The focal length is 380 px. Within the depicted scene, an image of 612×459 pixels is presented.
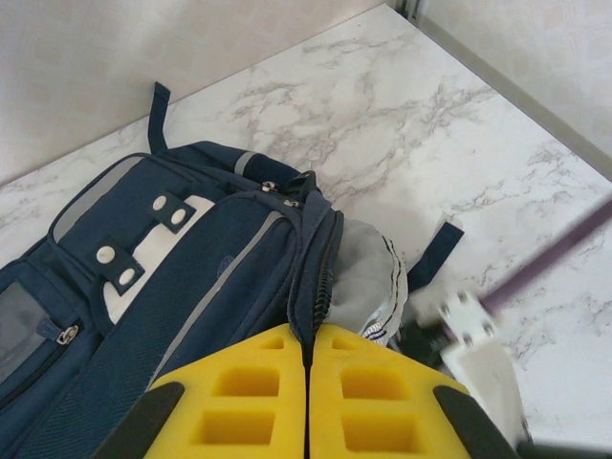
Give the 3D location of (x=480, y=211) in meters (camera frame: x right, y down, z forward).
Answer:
(0.202, -0.018, 0.429)

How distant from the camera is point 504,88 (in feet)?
1.791

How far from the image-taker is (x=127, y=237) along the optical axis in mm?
332

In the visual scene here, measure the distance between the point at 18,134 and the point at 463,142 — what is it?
52.4 cm

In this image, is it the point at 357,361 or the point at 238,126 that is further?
the point at 238,126

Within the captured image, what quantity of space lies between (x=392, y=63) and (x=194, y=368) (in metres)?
0.554

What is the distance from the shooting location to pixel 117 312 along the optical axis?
0.300 meters

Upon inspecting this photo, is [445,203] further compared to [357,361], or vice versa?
[445,203]

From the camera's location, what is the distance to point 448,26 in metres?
0.577

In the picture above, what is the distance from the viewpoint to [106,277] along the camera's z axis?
0.315 metres

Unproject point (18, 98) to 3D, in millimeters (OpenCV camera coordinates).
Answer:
(-297, -135, 384)

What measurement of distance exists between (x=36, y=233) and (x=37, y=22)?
218 millimetres

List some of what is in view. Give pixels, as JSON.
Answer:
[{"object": "backpack", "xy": [190, 277]}]

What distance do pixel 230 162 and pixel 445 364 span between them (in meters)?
0.290

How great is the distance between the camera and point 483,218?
1.394 ft

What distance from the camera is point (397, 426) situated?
2.31 inches

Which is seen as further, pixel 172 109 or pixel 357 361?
pixel 172 109

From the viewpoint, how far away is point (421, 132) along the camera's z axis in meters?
0.480
